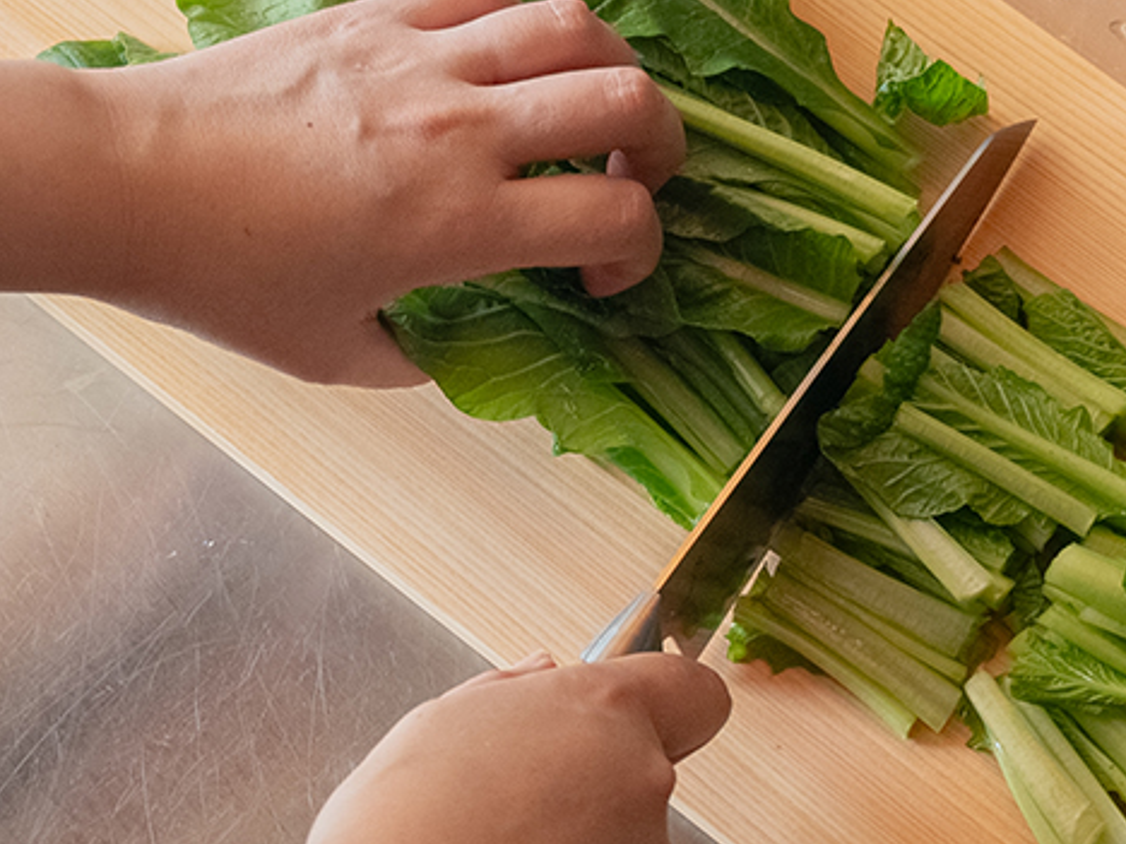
Estimate how far from the lens the leafy green vegetable at 763,260 is. [inches] Digits only. Answer: 43.9
Distance of the wooden cutting board at 1074,210 from the lens, in inches? Digits only. Answer: 45.0
Tell me how far into the scene the kitchen knife at 799,424 sits, measured from the camera. [inches] Digits only. Answer: 43.3
